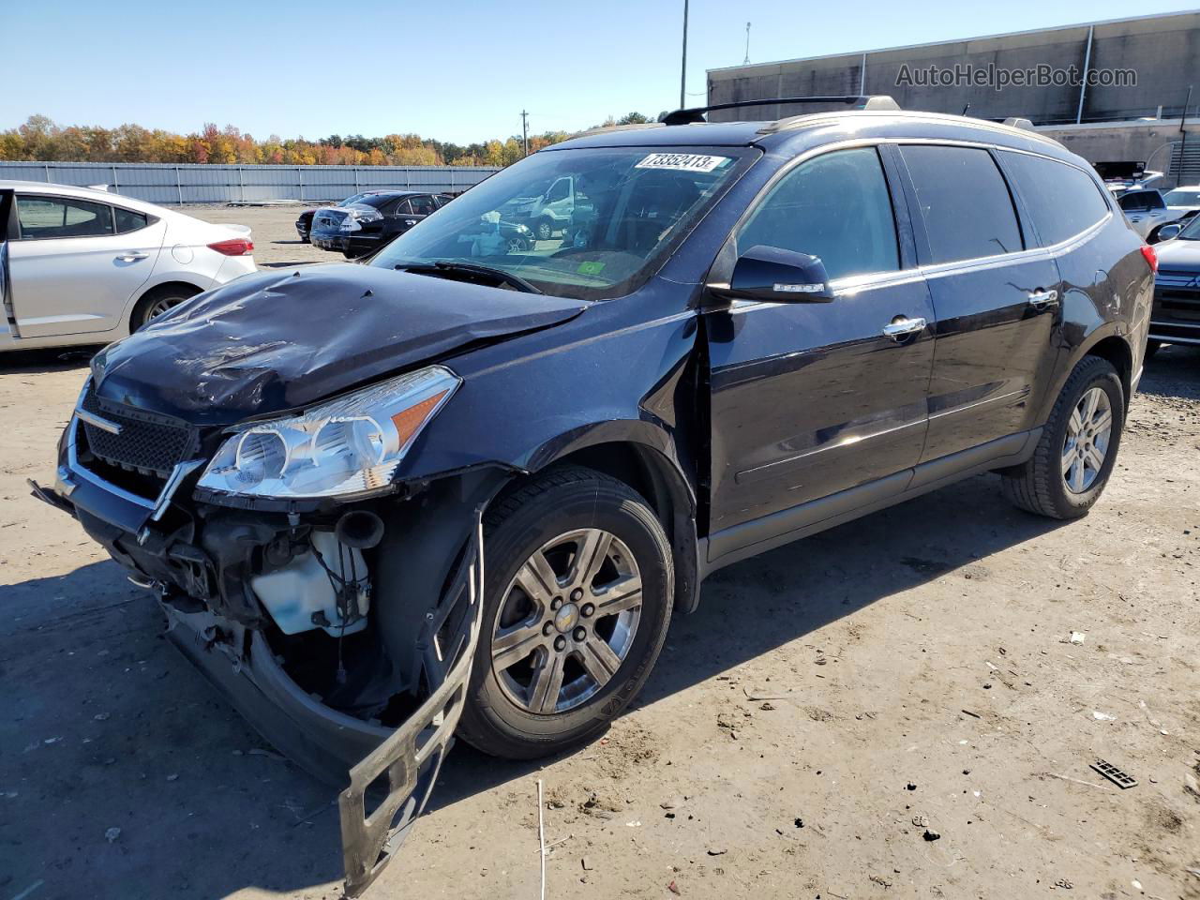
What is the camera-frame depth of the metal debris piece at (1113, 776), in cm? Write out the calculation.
Opposite edges: (1094, 762), (1133, 787)
Physical size across the view ~ 14.9 cm
Size in pixels = sqrt((1133 - 1094)**2 + (787 - 762)**2) = 46 px
Focal length ~ 940 px
Depth = focal length * physical size / size in pixels = 940 * 14.9 / 46 = 304.5 cm
